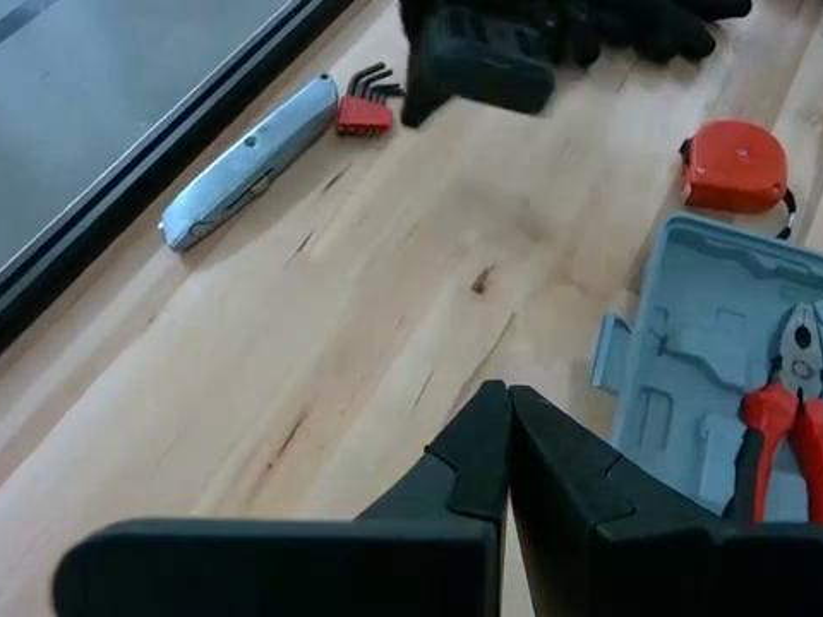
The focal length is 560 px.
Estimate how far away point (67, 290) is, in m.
0.315
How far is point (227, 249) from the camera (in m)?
0.329
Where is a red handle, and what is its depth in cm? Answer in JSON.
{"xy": [818, 422], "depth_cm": 26.7}
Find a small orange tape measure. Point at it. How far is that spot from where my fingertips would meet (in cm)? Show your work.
Where the fingertips would meet: pixel (503, 410), depth ≈ 11.0 cm
Small orange tape measure: pixel (734, 156), depth ≈ 34.0 cm
Forward = object depth - fingertip depth = 34.0 - 11.0 = 23.0 cm
Right of the fingertips ≈ 16.4 cm
Down from the fingertips ≈ -11.6 cm
Distance = √(forward² + right² + down²) = √(23.0² + 16.4² + (-11.6)²) = 30.5 cm
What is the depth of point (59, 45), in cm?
154.5
